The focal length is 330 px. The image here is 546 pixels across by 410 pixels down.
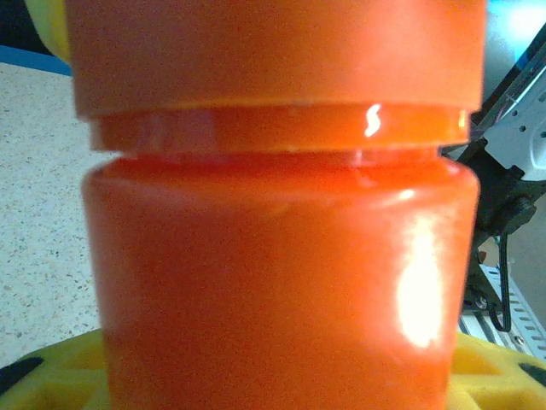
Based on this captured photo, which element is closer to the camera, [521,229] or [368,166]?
[368,166]

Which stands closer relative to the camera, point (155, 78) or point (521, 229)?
point (155, 78)

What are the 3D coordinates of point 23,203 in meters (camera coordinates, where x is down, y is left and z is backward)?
(-0.001, 0.244, -0.322)

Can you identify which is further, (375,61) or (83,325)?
(83,325)

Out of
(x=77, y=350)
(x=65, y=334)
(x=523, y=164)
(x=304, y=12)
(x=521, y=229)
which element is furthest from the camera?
(x=521, y=229)

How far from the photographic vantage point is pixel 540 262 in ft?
1.587

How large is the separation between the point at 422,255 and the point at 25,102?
0.528 metres

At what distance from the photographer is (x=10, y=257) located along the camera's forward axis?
11.14 inches

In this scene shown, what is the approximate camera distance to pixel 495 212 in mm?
345

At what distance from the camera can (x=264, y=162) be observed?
0.045 metres

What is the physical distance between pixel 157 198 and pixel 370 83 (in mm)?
32

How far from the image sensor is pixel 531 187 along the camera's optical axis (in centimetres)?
32.5

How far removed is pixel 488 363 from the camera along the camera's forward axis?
2.45 inches

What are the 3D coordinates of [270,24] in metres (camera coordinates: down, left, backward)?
(-0.022, 0.000, -0.040)

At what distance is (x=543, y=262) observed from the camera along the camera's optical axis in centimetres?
48.3

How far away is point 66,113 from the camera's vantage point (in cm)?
43.1

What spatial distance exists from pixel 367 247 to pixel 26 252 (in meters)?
0.338

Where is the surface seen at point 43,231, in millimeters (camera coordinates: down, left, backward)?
(26, 215, -307)

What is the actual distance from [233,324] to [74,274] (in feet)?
0.978

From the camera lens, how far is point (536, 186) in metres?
0.325

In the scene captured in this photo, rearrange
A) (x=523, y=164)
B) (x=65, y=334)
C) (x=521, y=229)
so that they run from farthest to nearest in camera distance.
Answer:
(x=521, y=229)
(x=523, y=164)
(x=65, y=334)

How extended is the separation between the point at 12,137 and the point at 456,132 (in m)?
0.468
